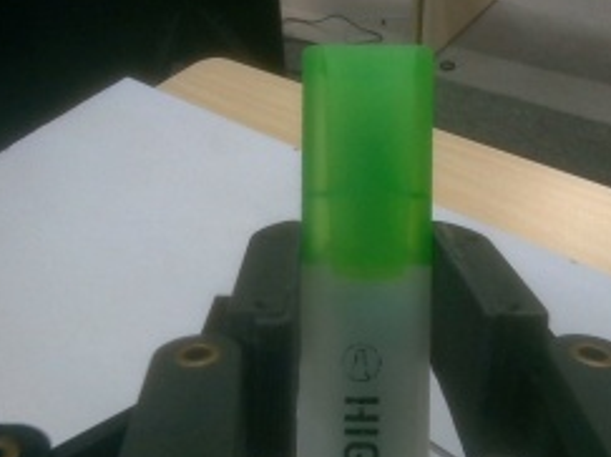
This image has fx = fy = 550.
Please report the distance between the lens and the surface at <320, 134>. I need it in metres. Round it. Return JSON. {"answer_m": 0.08}
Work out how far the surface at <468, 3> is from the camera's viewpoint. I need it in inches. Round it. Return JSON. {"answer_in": 75}
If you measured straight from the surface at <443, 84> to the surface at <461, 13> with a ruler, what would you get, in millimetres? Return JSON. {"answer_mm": 352}
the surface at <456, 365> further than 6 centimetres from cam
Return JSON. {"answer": true}
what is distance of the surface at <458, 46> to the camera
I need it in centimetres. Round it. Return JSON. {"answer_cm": 187}
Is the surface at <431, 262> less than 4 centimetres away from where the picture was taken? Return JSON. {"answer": false}
